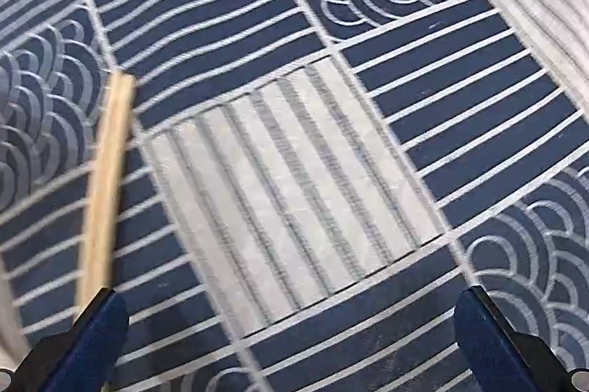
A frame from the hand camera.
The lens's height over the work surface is 13.1 cm.
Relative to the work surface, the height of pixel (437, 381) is 0.0 cm.
